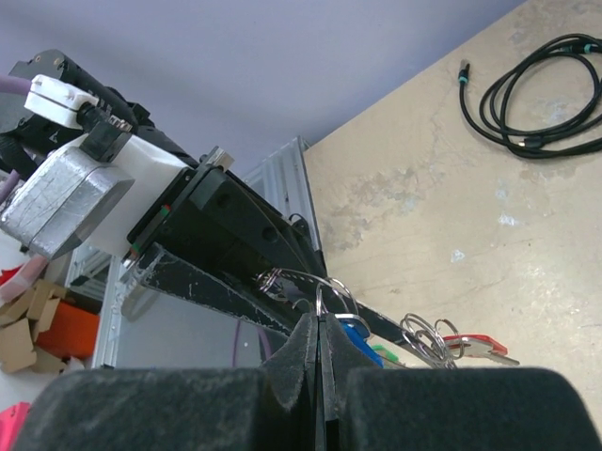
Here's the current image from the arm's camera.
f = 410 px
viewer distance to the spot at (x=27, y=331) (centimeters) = 226.0
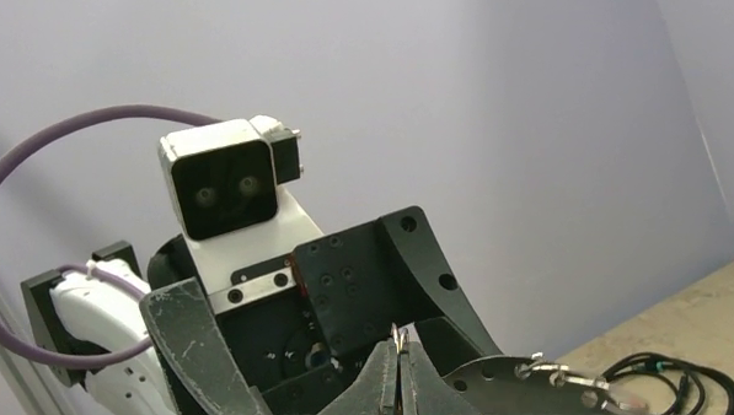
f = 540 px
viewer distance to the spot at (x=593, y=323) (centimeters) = 81.5
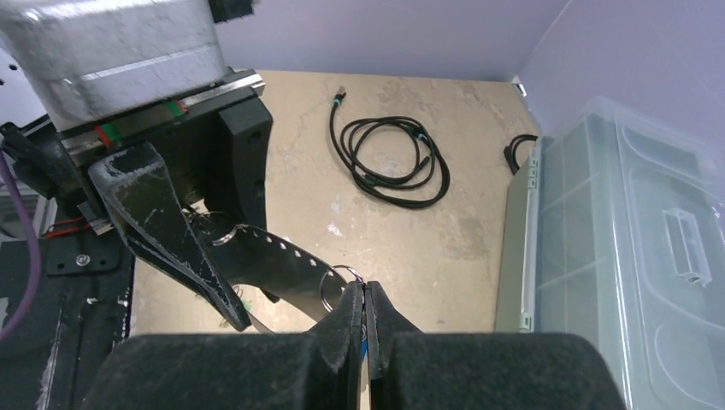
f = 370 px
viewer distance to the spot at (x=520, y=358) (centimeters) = 3.3
